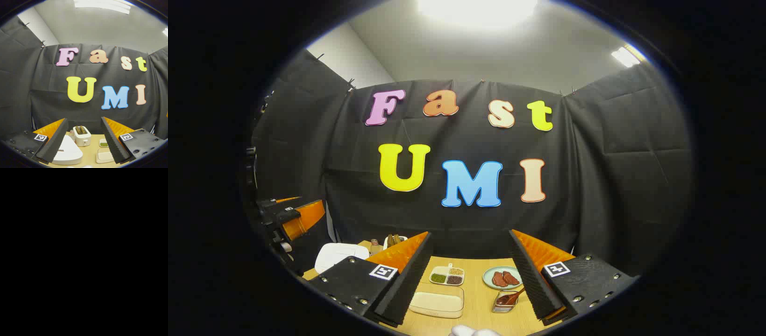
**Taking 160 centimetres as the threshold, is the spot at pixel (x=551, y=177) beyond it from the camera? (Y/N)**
N

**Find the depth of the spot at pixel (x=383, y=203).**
79.8 centimetres

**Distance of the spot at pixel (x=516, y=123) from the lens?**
91.7 centimetres

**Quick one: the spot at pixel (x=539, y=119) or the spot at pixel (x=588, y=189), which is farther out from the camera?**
the spot at pixel (x=539, y=119)

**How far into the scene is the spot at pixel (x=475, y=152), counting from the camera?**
86.7 centimetres

